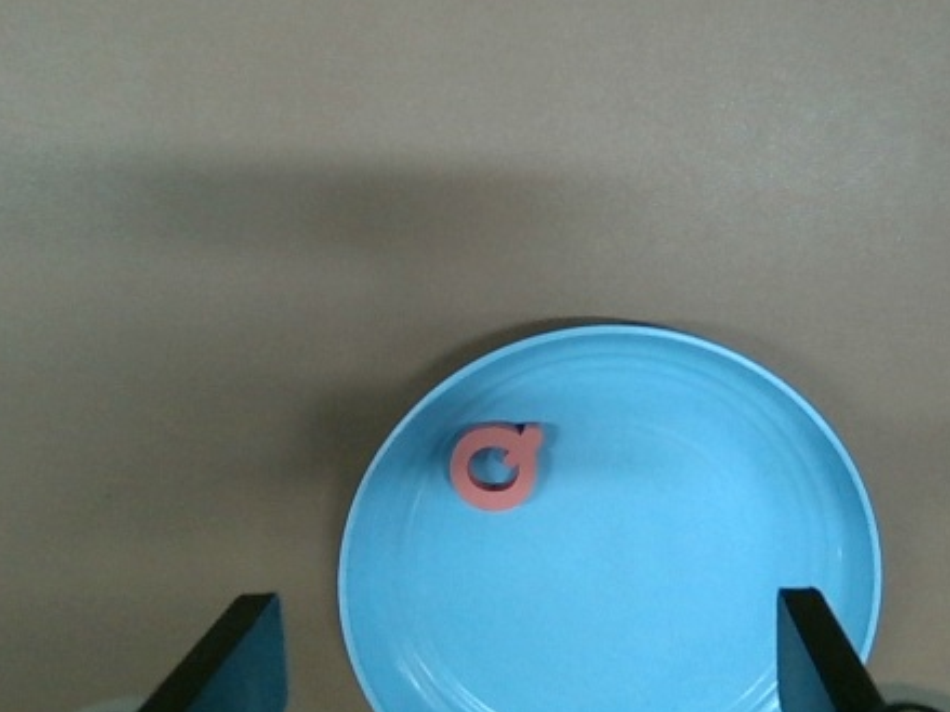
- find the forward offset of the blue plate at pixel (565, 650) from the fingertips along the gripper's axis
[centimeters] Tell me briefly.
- Roughly 15.1 cm.
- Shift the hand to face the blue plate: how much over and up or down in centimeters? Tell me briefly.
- You'd go 0.4 cm right and 9.6 cm down.
